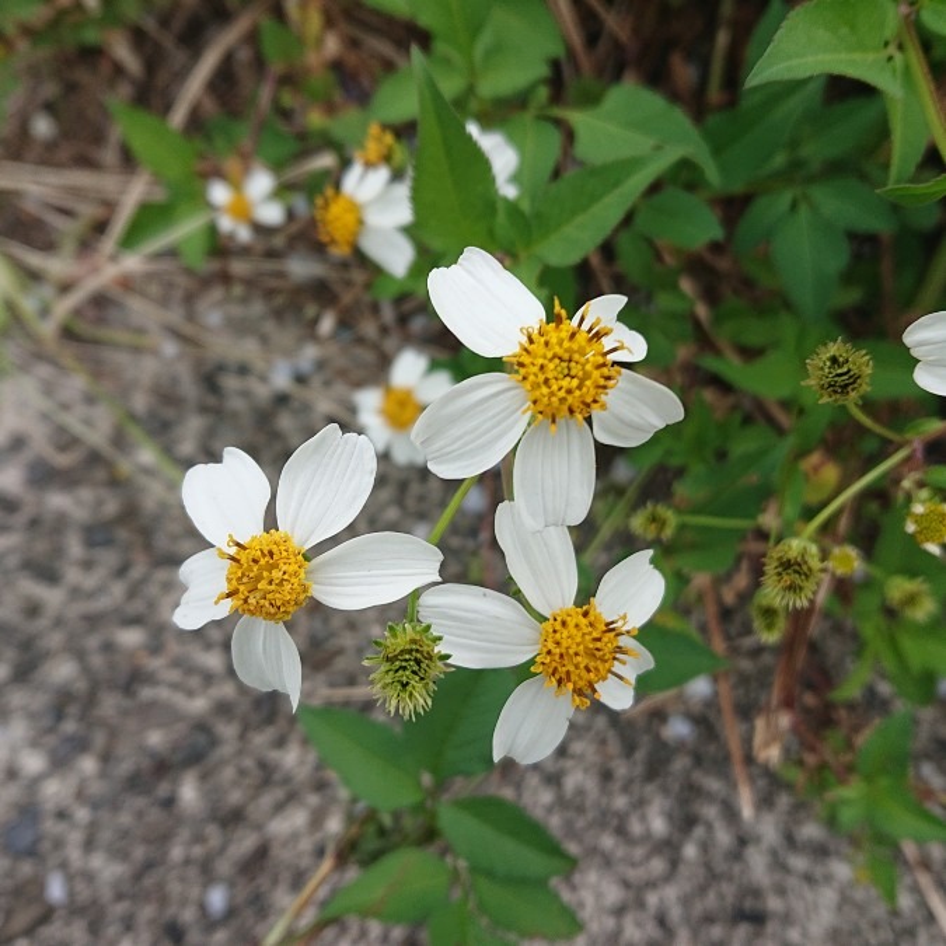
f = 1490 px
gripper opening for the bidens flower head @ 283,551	1.1 inches
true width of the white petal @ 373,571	0.3 inches
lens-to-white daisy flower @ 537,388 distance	6.2 inches
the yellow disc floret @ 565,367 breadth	0.5 inches
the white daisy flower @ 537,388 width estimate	1.1 inches
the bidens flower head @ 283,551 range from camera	6.5 inches
